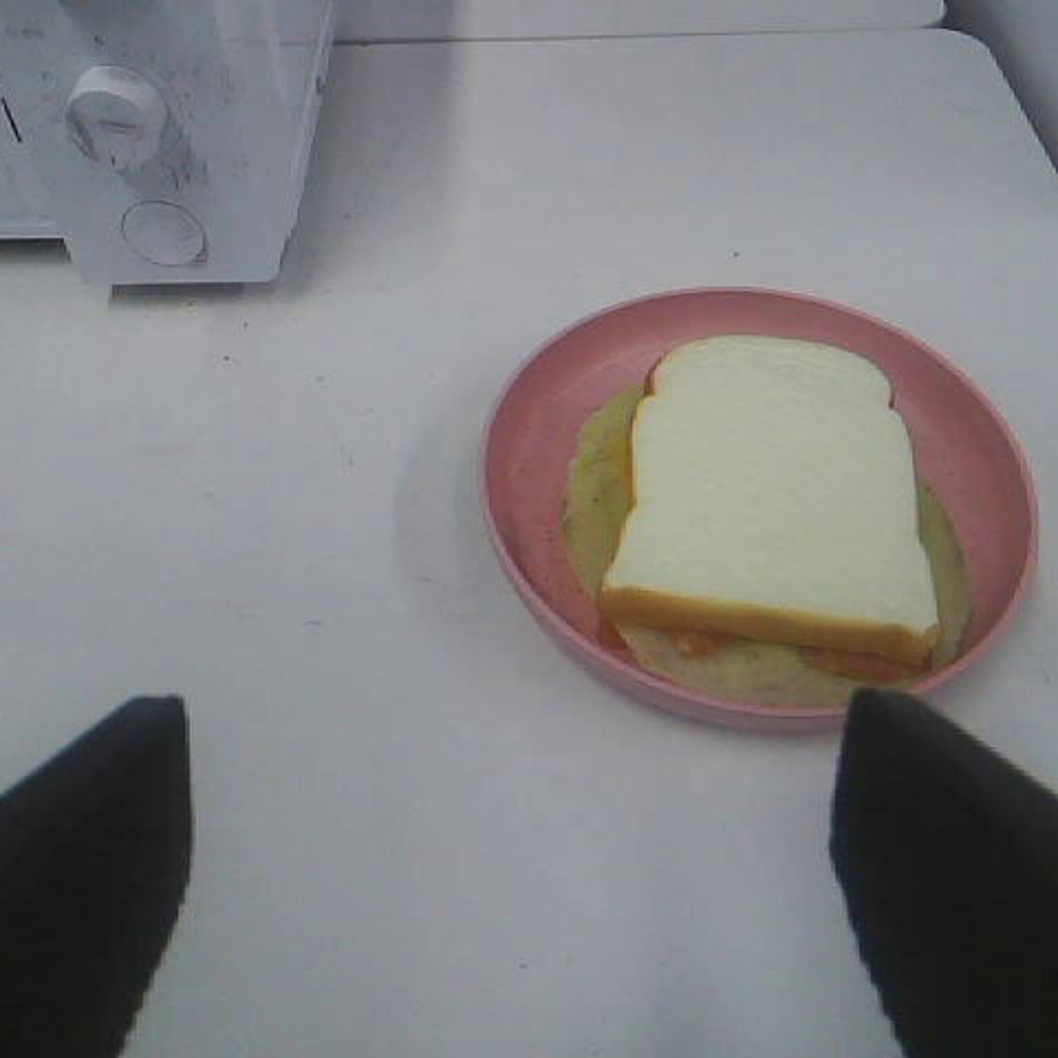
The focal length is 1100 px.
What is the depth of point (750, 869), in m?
0.35
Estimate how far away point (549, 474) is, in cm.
44.4
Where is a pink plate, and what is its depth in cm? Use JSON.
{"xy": [970, 463], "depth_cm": 43.3}
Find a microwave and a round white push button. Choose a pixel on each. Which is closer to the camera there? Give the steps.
Microwave: at (128, 131), depth ≈ 44.2 cm
Round white push button: at (164, 232), depth ≈ 50.0 cm
Comparison: 44.2 < 50.0
Closer to the camera: microwave
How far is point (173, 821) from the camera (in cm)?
11.2
